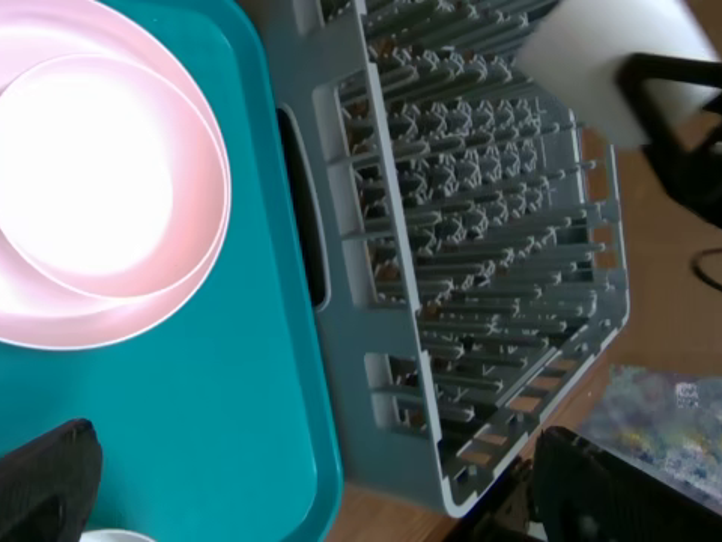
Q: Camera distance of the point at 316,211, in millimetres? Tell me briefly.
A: Seen from the camera, the point at 316,211 lies at a depth of 355mm.
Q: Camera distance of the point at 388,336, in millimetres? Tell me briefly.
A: Seen from the camera, the point at 388,336 lies at a depth of 343mm.
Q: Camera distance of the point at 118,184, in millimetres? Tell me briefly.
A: Seen from the camera, the point at 118,184 lies at a depth of 272mm.
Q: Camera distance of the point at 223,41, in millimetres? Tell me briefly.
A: Seen from the camera, the point at 223,41 lies at a depth of 336mm.
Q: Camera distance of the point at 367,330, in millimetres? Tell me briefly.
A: Seen from the camera, the point at 367,330 lies at a depth of 353mm.
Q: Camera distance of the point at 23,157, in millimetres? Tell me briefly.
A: Seen from the camera, the point at 23,157 lies at a depth of 235mm.
